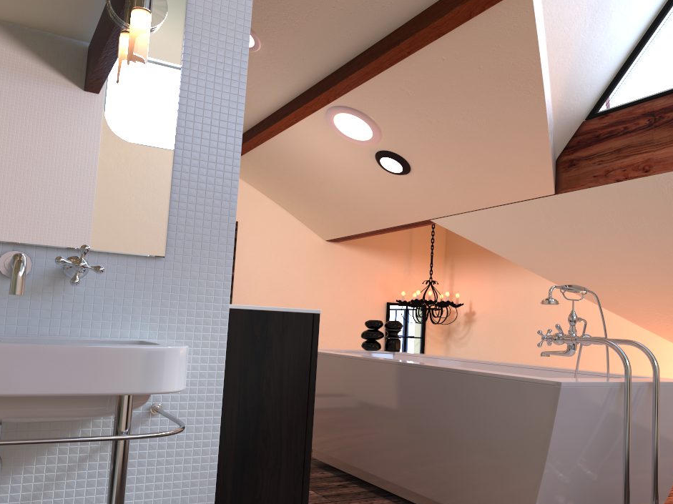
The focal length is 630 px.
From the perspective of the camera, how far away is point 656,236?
3033 millimetres

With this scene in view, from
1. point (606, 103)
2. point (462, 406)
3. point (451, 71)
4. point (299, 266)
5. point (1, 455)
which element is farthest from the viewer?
point (299, 266)

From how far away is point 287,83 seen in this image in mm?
3657

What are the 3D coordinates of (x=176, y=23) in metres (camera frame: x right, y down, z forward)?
(-0.38, -0.54, 1.54)

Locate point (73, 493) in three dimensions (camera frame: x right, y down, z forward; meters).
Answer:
(-0.56, 0.52, 1.34)

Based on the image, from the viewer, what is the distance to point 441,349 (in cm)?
614

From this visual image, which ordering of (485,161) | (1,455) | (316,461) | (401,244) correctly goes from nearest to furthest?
(1,455)
(485,161)
(316,461)
(401,244)

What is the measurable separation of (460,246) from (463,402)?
3717mm

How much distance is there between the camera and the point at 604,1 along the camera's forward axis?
2.80 meters

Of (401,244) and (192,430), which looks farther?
(401,244)

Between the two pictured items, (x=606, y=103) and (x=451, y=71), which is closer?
(x=451, y=71)

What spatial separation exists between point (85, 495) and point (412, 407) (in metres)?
1.68

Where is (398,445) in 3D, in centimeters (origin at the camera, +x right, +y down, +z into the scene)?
(28, 88, 286)

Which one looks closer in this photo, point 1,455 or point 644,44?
point 1,455

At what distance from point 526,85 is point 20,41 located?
2.10m

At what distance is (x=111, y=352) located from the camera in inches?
42.0

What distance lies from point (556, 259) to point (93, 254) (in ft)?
9.35

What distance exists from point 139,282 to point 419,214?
3.07m

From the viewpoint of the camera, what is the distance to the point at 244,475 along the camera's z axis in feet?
5.83

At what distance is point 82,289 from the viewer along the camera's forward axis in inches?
54.0

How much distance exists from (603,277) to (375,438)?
4.99ft

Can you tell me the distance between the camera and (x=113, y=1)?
146cm

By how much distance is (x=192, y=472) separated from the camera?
1462 millimetres
